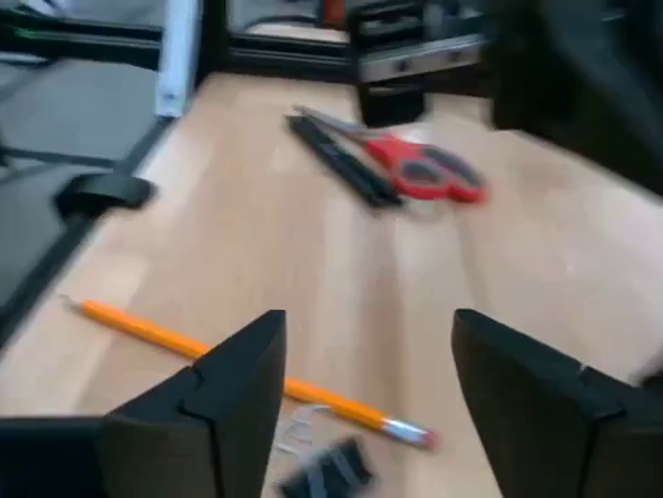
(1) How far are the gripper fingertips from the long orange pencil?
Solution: 94 mm
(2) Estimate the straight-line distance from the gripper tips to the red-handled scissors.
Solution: 230 mm
